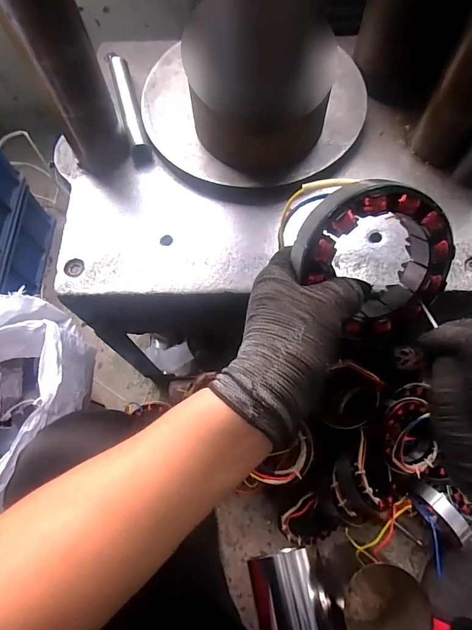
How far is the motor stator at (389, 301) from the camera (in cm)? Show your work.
Endpoints: (302, 284), (413, 187)
Actual size ~ 11.1 cm
Size in pixels = sqrt((413 - 302)**2 + (284 - 187)**2) = 147 px
Focal length ~ 390 px
Depth = focal length * actual size / size in pixels = 390 * 11.1 / 147 = 29.4 cm
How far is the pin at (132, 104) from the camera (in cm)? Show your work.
Endpoints: (114, 53), (145, 168)
Actual size ~ 14.6 cm
Size in pixels = sqrt((145 - 114)**2 + (168 - 53)**2) = 119 px
Depth = focal length * actual size / size in pixels = 390 * 14.6 / 119 = 47.8 cm
